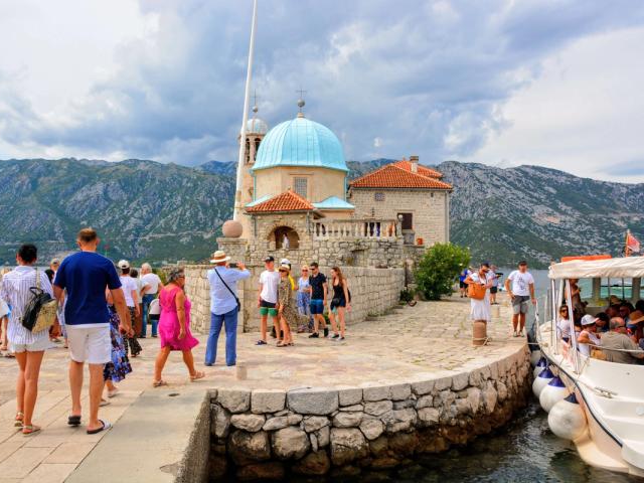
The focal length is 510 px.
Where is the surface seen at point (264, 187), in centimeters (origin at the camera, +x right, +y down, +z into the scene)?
(-391, -364, 3485)

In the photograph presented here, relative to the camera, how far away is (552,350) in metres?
10.6

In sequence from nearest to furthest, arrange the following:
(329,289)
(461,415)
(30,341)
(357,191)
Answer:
1. (30,341)
2. (461,415)
3. (329,289)
4. (357,191)

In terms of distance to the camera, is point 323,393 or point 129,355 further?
point 129,355

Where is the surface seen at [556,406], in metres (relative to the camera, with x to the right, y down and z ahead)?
(3.78, 2.64, 8.21)

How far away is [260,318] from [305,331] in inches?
44.7

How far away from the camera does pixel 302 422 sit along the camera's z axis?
6.77 meters

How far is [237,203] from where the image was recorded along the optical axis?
38.4m

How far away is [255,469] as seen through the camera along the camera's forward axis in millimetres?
6780

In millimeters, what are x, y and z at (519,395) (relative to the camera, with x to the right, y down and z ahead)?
(4098, 3200, 10593)

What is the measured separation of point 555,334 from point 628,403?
3.79 meters

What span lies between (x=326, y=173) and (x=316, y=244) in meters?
9.75

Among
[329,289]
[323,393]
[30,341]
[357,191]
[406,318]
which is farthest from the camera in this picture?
[357,191]

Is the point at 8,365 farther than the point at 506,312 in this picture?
No

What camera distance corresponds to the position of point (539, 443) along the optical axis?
28.2ft

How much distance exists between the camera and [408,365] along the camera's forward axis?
344 inches

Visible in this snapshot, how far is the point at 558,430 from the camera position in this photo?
26.3ft

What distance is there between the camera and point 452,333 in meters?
13.7

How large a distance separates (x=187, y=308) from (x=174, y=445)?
127 inches

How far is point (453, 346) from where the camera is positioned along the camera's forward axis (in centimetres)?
1124

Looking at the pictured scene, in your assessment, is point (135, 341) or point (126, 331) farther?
point (135, 341)

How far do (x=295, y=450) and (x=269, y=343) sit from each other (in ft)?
13.6

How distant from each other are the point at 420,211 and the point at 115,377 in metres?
34.0
